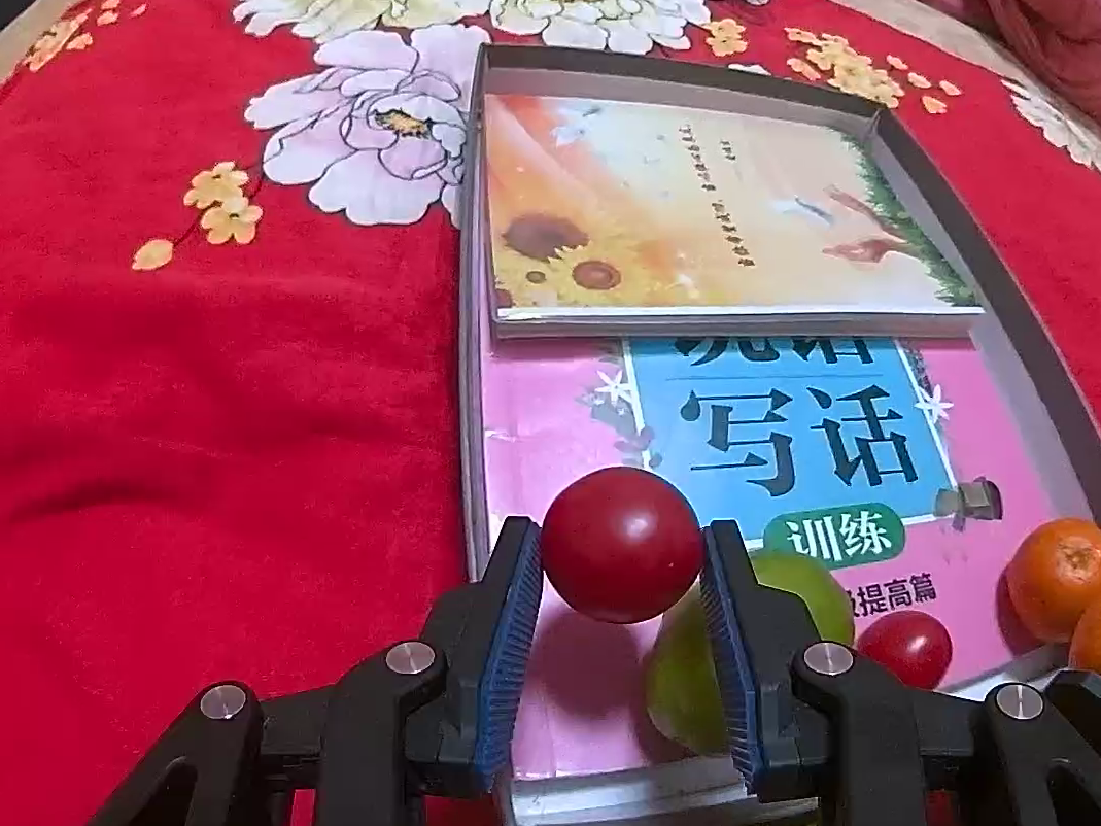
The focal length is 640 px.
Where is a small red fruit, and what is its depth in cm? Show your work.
Location: (619, 535)
Edges: (559, 593), (683, 497)
Size in pixels = sqrt((683 - 559)^2 + (593 - 497)^2) = 157 px
Actual size: about 3.0 cm
Distance from the camera = focal length * actual size / size in pixels = 640 * 3.0 / 157 = 12.2 cm
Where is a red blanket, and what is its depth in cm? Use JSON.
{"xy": [138, 386], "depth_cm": 16.0}
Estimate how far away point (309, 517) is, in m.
0.158
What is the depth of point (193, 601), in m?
0.137
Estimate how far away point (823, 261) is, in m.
0.246
